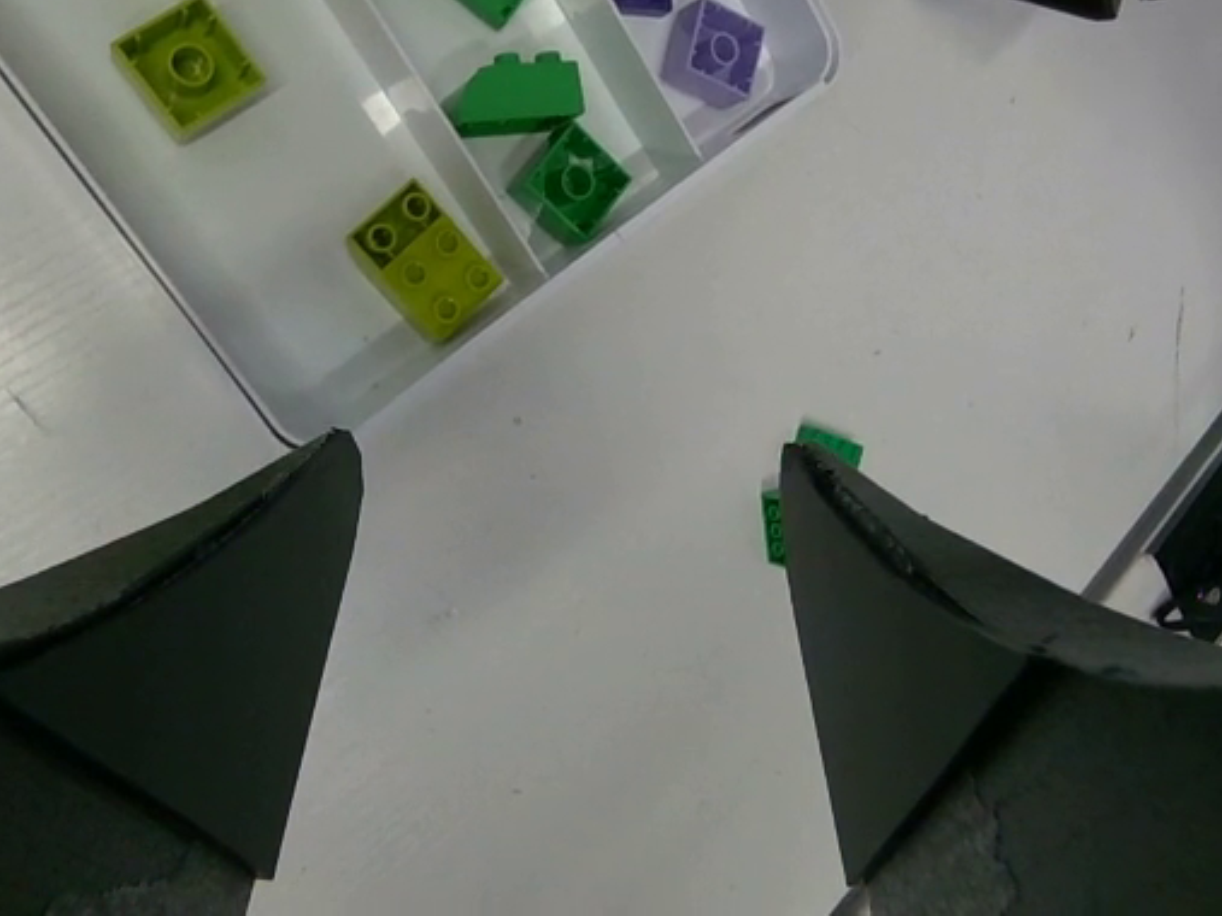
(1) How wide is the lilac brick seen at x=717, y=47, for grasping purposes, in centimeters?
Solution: 3.6 cm
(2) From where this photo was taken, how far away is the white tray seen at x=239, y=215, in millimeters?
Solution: 313 mm
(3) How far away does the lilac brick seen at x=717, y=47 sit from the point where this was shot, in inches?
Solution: 15.1 in
